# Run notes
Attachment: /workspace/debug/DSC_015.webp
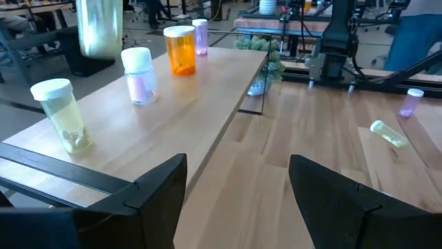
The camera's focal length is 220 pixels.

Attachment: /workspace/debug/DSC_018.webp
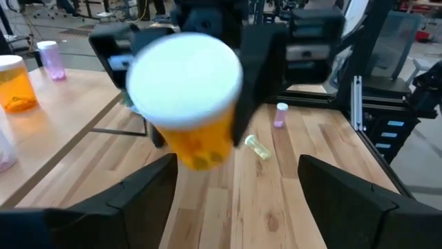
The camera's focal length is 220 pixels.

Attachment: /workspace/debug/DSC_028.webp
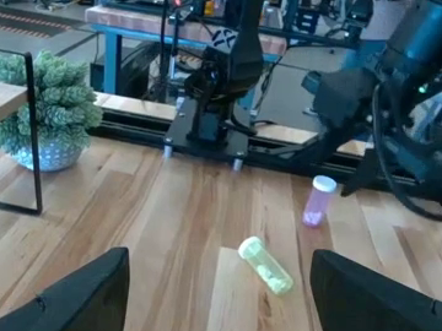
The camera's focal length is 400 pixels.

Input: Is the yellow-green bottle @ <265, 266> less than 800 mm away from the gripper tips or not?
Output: yes
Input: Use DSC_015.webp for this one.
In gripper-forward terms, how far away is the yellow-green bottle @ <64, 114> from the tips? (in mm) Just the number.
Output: 80
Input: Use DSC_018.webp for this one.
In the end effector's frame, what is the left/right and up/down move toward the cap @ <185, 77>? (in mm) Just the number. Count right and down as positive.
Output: [-25, -43]
